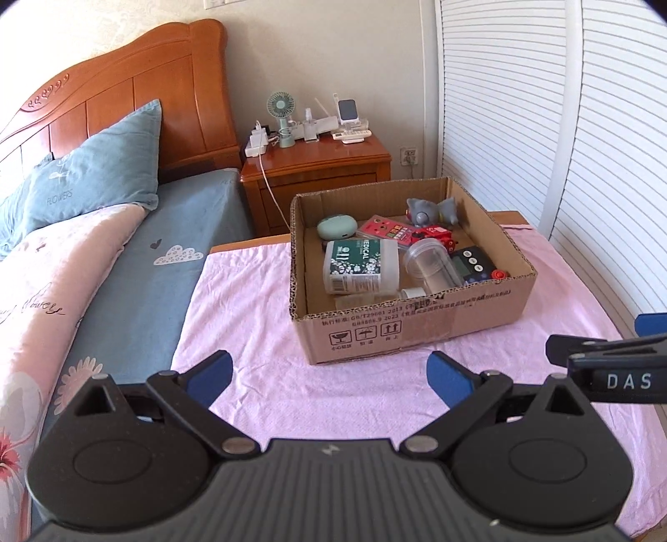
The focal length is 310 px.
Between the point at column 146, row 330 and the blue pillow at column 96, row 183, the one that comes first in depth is the point at column 146, row 330.
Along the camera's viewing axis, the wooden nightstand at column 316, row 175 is 93 cm out.
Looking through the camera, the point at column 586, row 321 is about 29 cm away.
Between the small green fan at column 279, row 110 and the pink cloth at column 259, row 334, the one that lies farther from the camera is the small green fan.
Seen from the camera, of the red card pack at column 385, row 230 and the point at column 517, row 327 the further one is the red card pack at column 385, row 230.
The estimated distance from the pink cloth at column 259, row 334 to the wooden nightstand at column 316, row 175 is 69 cm.
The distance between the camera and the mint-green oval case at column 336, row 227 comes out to 44 cm.
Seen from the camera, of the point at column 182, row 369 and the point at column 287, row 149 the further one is the point at column 287, row 149.
